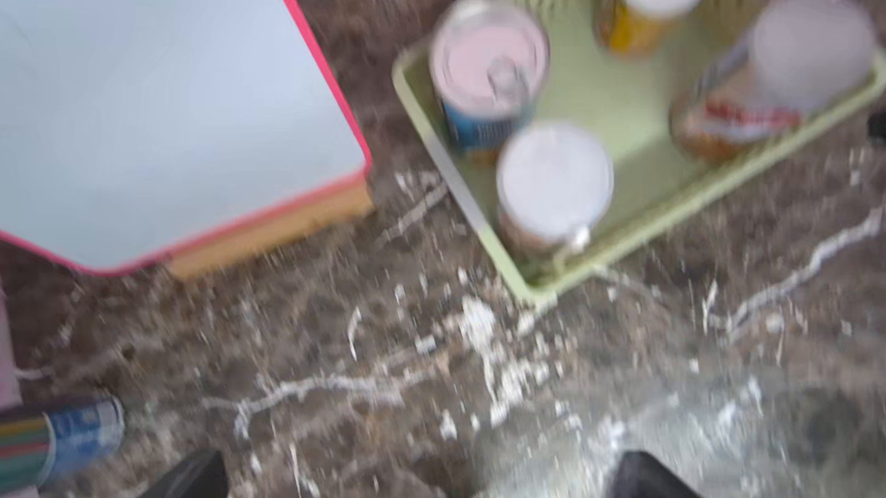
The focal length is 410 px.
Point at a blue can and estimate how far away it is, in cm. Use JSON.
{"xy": [491, 47], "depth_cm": 30.2}
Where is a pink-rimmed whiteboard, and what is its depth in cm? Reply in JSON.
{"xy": [88, 88], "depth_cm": 23.6}
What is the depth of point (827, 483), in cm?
32.6
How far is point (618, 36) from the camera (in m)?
0.364
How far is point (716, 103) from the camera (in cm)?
30.7
